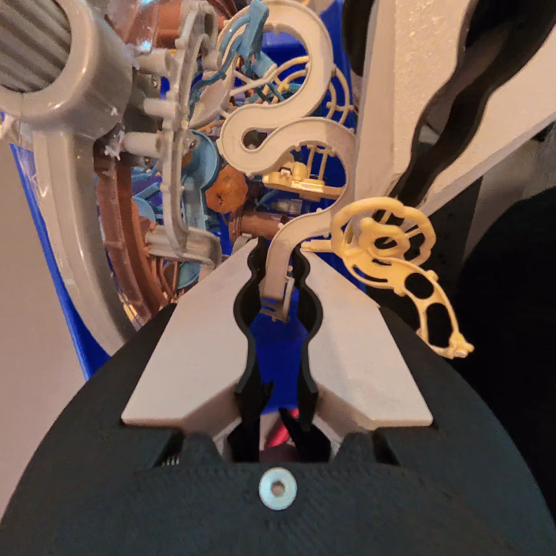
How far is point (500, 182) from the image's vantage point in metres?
0.33

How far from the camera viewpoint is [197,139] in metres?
0.12

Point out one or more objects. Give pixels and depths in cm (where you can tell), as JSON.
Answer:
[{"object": "ribbed knob", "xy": [32, 46], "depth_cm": 6.0}, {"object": "clear globe maze", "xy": [169, 151]}]

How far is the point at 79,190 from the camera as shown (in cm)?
7.8

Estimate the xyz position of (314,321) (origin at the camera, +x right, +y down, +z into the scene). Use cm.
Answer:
(1.2, 1.4, 9.7)

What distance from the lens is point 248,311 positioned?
0.10m

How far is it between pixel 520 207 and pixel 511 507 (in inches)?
14.61

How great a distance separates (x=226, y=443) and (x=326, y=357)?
0.13 metres

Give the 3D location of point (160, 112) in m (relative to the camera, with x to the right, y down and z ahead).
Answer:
(-0.033, -0.047, 0.087)

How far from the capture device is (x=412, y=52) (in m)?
0.08

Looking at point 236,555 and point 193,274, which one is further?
point 193,274

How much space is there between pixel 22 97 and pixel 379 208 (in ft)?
0.30

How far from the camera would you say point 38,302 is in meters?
0.30

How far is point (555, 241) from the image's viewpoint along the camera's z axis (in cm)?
24.8

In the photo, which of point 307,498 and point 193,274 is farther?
point 193,274

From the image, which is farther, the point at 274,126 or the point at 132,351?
the point at 274,126

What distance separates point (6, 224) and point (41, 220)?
0.14 metres

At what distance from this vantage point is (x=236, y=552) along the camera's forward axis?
0.04 meters
